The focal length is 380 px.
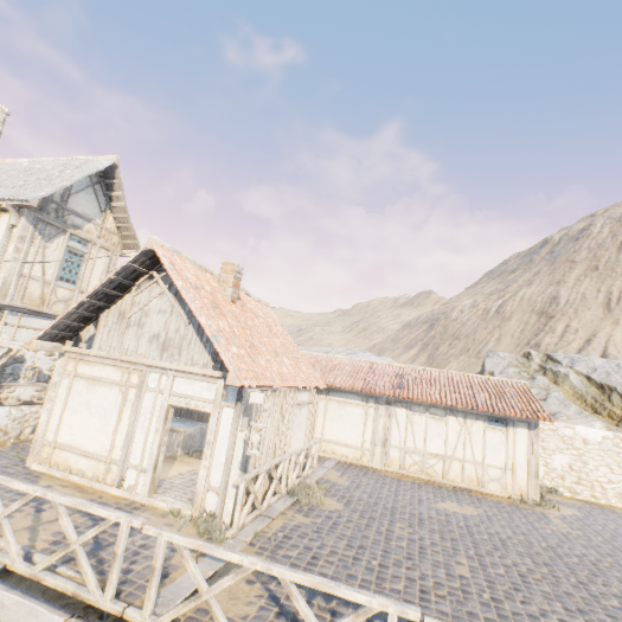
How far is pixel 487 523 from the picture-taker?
11.6 m

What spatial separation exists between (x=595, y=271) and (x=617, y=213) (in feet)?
74.5

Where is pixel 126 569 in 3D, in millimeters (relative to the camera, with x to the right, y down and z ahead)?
(-2927, 4045, 6218)

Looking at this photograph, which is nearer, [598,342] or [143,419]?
[143,419]

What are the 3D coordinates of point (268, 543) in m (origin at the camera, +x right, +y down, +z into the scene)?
(-0.87, 4.63, 7.95)

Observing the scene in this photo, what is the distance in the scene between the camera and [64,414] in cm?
993

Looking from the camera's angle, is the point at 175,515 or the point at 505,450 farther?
the point at 505,450

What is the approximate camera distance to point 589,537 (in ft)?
39.0

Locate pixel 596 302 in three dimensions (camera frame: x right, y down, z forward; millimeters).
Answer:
(37061, -1265, 50336)

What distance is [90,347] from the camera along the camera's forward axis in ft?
32.8

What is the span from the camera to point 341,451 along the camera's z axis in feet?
55.4

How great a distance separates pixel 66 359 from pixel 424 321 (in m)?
76.6

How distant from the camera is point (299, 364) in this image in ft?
44.8

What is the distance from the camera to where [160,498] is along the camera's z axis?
351 inches

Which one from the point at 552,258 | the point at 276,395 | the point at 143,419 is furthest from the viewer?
the point at 552,258

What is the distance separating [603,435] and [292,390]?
48.6 feet

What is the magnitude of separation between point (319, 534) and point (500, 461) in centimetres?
971

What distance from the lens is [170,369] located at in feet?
31.3

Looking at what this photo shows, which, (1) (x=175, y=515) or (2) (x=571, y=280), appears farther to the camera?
(2) (x=571, y=280)

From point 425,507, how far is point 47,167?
1732 centimetres

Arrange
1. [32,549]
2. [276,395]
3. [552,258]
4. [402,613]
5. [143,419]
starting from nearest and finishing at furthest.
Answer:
[402,613]
[32,549]
[143,419]
[276,395]
[552,258]

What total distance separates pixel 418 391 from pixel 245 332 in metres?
8.91

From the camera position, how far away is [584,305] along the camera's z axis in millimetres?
50989
